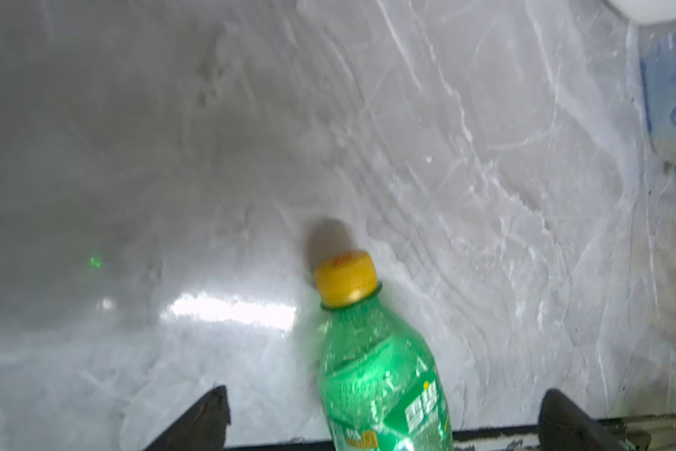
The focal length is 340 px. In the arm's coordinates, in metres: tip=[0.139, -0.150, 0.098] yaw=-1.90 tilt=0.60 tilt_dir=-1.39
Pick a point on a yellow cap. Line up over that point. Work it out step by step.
Yellow cap: at (344, 275)
Where the gripper would land: (285, 297)
Error right in the image ≈ 0.020 m
Error up in the image ≈ 0.014 m
Image right, in the arm's axes = (cos(yaw), sin(yaw)) = (cos(-1.90), sin(-1.90)) = (-0.323, -0.946)
Image up, in the arm's axes = (-sin(yaw), cos(yaw)) = (0.946, -0.323)
Move = error right × image right + error up × image up = 0.020 × (-0.323, -0.946) + 0.014 × (0.946, -0.323) = (0.007, -0.023) m
New position = tip + move = (0.139, -0.150) + (0.007, -0.023) = (0.146, -0.173) m
Length of the move = √(0.007² + (-0.023)²) = 0.024 m
Lined up to begin with (within 0.02 m)? 0.024 ≥ 0.02, so no
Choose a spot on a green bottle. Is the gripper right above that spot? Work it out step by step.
Green bottle: at (381, 390)
Where the gripper would land: (285, 297)
Error right in the image ≈ 0.028 m
Error up in the image ≈ -0.030 m
Image right, in the arm's axes = (cos(yaw), sin(yaw)) = (cos(-1.90), sin(-1.90)) = (-0.323, -0.946)
Image up, in the arm's axes = (-sin(yaw), cos(yaw)) = (0.946, -0.323)
Move = error right × image right + error up × image up = 0.028 × (-0.323, -0.946) + (-0.030) × (0.946, -0.323) = (-0.037, -0.017) m
New position = tip + move = (0.139, -0.150) + (-0.037, -0.017) = (0.102, -0.167) m
Length of the move = √((-0.037)² + (-0.017)²) = 0.041 m
Lined up (within 0.02 m)? 0.041 ≥ 0.02, so no
